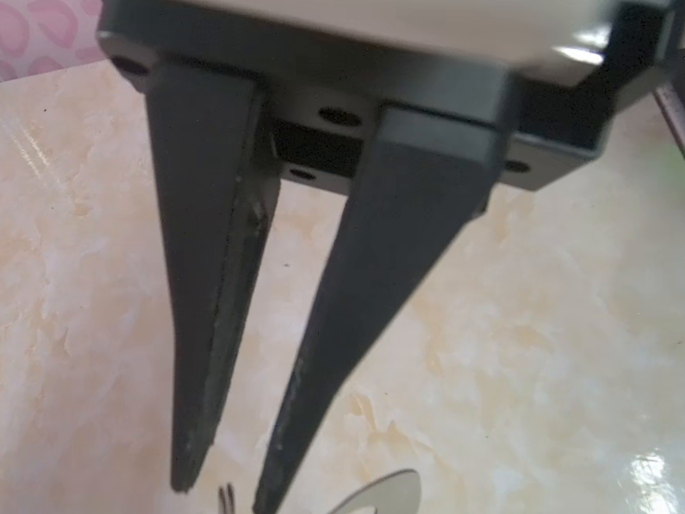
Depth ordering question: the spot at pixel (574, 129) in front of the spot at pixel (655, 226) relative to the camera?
Yes

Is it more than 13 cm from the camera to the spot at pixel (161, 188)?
No

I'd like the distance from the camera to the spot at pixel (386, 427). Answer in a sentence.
The z-distance from the camera to the spot at pixel (386, 427) is 30.8 cm.

